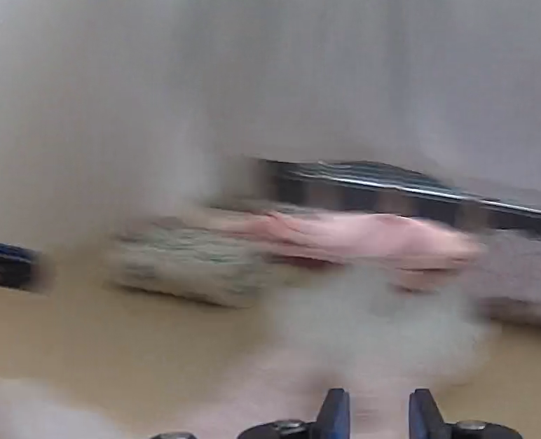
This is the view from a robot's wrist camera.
farther item, the spot at pixel (161, 232) vs the spot at pixel (176, 165) - The spot at pixel (176, 165).
the spot at pixel (535, 85) observed depth - 632 mm.
the spot at pixel (500, 370) z-depth - 406 mm.
